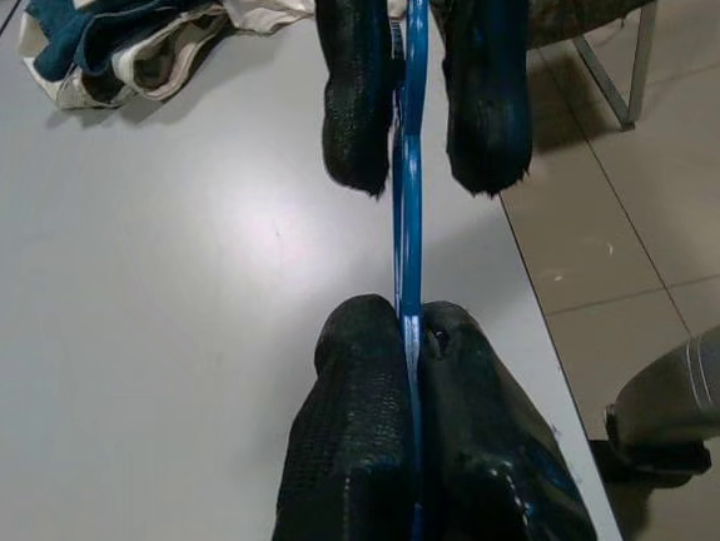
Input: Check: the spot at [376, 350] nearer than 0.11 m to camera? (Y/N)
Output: Y
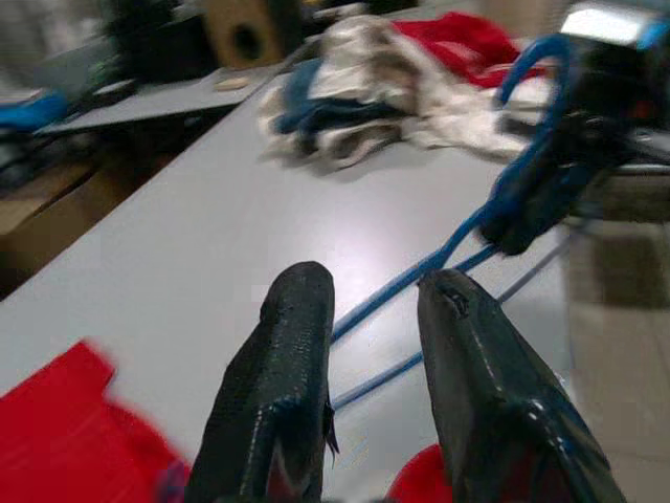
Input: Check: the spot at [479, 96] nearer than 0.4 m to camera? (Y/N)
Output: N
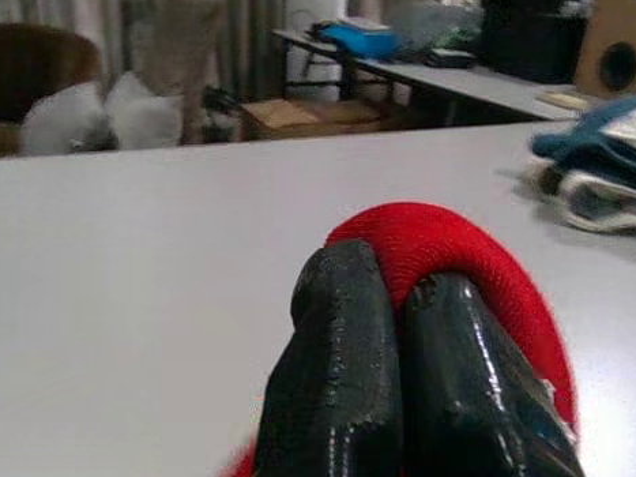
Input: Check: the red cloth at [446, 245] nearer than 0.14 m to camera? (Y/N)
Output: Y
